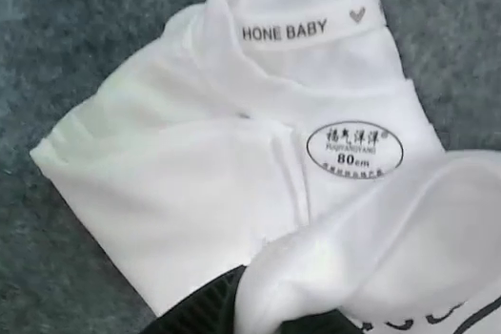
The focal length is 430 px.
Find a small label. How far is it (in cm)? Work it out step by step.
Pixel: (358, 150)
Opposite edges: (307, 150), (403, 150)
Apparent size = 403 - 307 = 96 px
Actual size ≈ 3.1 cm
Distance from the camera = focal length · actual size / apparent size = 430 · 3.1 / 96 = 13.9 cm
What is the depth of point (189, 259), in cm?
15.2
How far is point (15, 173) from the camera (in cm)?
17.1
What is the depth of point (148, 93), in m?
0.143
